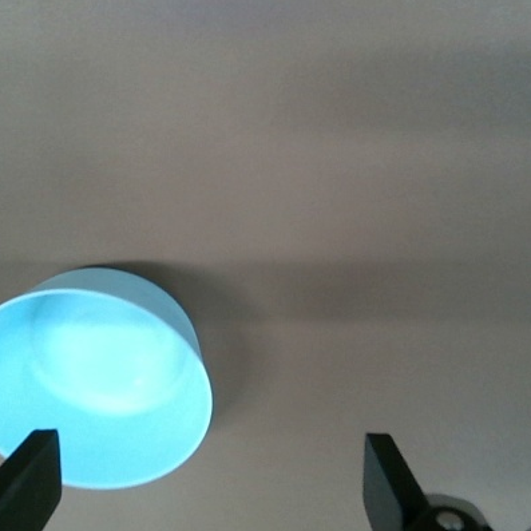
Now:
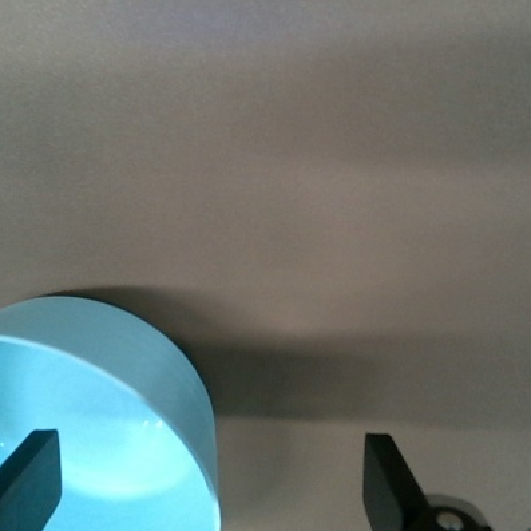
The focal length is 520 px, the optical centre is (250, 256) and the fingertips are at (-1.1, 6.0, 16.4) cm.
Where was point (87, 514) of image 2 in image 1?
[103, 426]
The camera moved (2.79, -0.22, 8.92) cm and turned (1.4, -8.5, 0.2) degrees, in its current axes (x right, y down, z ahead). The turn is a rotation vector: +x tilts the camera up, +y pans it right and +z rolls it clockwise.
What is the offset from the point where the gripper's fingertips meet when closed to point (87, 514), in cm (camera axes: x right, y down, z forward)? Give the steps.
Match in image 1: (103, 426)
Lens distortion: small
Corrected for the turn = (103, 426) rotated by (-1.4, 8.5, -0.2) degrees = (183, 435)
Parallax in x = 183 - 87 = 96 px
Pixels from centre = 183 - 250 = -67 px
Depth = (focal length · move right - pixels from centre · move ahead) / parallax = (520 · 2.79 - (-67) · 8.92) / 96 = (1450.8 - (-597.64)) / 96 = 2048.44 / 96 = 21.3 cm
Right of the camera ≈ -6.8 cm
Down from the camera ≈ 10.7 cm
Offset = (right, down, depth) - fingertips = (-6.8, 10.7, 21.3) - (-1.1, 6.0, 16.4) = (-5.7, 4.7, 4.9) cm
Between the fingers? no
